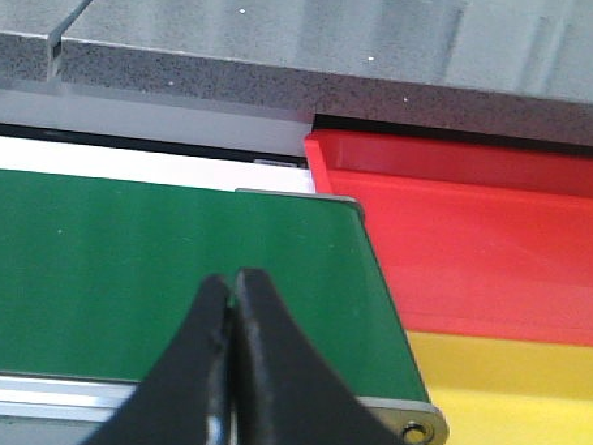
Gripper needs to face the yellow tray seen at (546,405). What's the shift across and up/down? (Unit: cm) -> I'd say 16.5 cm right and 18.1 cm down.
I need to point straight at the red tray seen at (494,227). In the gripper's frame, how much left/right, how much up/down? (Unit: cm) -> Move 20.4 cm right and 16.9 cm down.
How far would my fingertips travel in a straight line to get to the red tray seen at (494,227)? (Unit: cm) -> Approximately 44.8 cm.
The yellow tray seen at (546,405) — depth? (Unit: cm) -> 34.7 cm.
